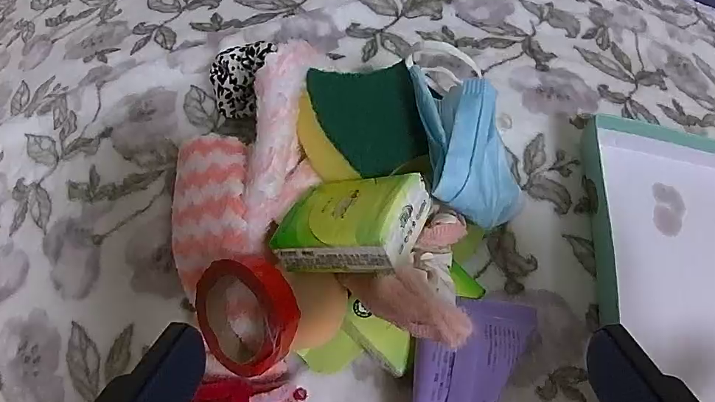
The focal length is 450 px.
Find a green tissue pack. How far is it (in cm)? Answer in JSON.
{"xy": [351, 222], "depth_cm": 19.3}
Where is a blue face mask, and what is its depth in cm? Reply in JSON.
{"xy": [472, 163], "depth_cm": 22.0}
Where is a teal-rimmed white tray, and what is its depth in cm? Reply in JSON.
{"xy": [605, 251], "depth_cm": 24.5}
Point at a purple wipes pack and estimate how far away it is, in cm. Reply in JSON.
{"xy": [465, 399], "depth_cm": 18.9}
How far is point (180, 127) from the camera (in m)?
0.300
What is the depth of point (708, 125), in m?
0.339
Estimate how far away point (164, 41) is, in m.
0.348
